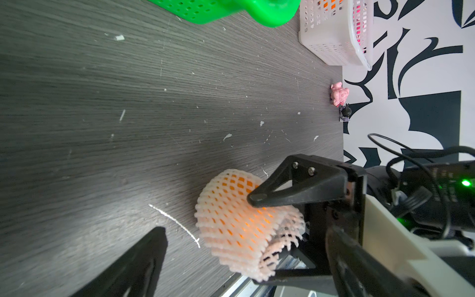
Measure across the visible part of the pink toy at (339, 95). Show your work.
Physical size ~ 6.3 cm
Edges: (339, 82), (340, 104)
Size in the image = sqrt((340 - 339)**2 + (104 - 82)**2) = 22 px
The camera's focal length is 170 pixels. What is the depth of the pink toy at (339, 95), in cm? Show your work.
Depth = focal length * physical size / size in the image = 170 * 6.3 / 22 = 48.7 cm
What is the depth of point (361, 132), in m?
0.656
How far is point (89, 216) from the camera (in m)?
0.119
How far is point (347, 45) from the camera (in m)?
0.303
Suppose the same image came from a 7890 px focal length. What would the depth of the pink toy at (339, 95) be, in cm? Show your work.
Depth = focal length * physical size / size in the image = 7890 * 6.3 / 22 = 2259.4 cm
